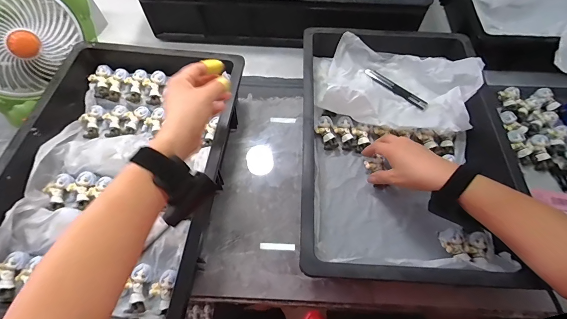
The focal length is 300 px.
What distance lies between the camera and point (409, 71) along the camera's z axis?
55.3 centimetres

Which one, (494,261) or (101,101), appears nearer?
(494,261)

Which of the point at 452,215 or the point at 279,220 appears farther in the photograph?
the point at 279,220

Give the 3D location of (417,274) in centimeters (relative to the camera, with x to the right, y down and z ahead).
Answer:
(15.3, 13.2, 33.8)

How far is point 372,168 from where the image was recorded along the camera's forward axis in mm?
488

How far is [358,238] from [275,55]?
0.43m

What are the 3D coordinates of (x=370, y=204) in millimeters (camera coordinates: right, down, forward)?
(139, 71, 472)

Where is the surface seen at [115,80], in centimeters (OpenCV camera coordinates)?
(-31.3, -14.8, 55.1)

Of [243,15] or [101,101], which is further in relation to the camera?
[243,15]

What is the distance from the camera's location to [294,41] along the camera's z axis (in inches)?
26.10

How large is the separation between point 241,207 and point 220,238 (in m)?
0.06

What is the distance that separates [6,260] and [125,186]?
301mm

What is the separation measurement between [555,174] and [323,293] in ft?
1.34

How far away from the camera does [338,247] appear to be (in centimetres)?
43.7

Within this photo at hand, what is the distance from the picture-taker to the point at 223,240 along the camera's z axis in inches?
18.22

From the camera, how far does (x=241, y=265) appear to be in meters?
0.44

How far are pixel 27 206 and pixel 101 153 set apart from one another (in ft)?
0.40

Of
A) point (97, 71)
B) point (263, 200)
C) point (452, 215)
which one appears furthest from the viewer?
point (97, 71)

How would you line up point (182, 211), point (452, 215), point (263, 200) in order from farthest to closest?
point (263, 200)
point (452, 215)
point (182, 211)

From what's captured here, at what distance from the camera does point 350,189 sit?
0.49 metres

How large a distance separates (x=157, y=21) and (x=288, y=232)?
52.1 centimetres

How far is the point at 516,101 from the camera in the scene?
20.07 inches

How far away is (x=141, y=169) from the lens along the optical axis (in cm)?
28.4
